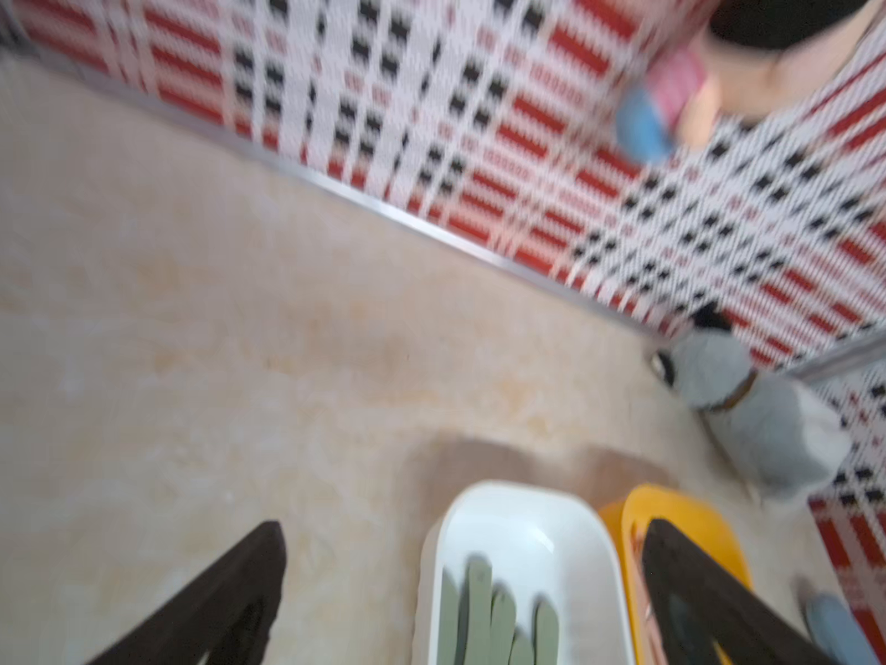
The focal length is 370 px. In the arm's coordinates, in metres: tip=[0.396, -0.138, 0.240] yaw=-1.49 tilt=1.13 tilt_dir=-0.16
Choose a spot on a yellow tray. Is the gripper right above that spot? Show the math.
Yellow tray: at (650, 502)
Going straight down, the gripper lands at: (315, 580)
Offset right in the image: about 0.294 m
Offset up in the image: about 0.063 m
Image right, in the arm's axes = (cos(yaw), sin(yaw)) = (cos(-1.49), sin(-1.49)) = (0.081, -0.997)
Image up, in the arm's axes = (-sin(yaw), cos(yaw)) = (0.997, 0.081)
Move = offset right * image right + offset up * image up = 0.294 * (0.081, -0.997) + 0.063 * (0.997, 0.081) = (0.087, -0.288) m
Goal = tip + move = (0.396, -0.138) + (0.087, -0.288) = (0.483, -0.426) m
Distance to move = sqrt(0.087^2 + (-0.288)^2) = 0.301 m
Lined up (within 0.02 m)? 0.301 >= 0.02, so no
